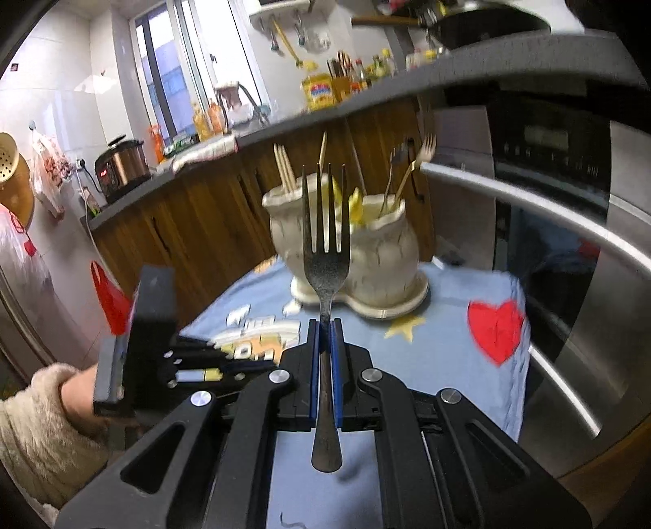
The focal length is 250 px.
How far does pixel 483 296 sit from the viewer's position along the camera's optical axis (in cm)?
24.7

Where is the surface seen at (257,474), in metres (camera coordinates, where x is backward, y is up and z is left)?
(-0.040, -0.046, 0.015)

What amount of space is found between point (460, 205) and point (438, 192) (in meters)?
0.072

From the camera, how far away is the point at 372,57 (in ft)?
2.953

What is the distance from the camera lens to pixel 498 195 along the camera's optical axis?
0.816 ft

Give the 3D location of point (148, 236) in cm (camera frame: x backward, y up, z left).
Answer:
(-83.4, 12.5, 70.9)

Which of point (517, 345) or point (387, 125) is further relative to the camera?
point (387, 125)

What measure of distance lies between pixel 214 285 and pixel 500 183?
3.396 feet

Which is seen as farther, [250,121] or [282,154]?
[250,121]

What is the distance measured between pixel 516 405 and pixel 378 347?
0.501 feet

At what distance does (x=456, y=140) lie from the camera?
336mm

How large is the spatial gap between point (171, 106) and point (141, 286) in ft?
5.448

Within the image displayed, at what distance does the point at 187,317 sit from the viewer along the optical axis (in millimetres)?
1035

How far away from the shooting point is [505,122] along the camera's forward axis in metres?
0.219

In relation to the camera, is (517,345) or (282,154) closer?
(517,345)

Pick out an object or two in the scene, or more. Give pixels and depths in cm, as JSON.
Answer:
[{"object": "ceramic holder", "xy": [381, 261], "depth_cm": 22.6}, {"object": "fork", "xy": [327, 273], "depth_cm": 12.9}]

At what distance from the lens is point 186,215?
33.20 inches

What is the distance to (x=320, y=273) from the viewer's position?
5.09 inches
